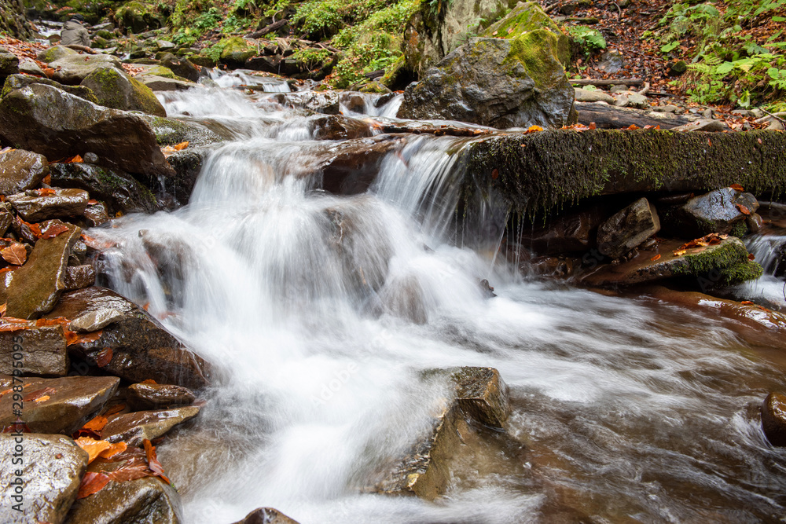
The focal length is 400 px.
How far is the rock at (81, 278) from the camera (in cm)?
315.2
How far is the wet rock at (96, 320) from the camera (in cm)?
274.8
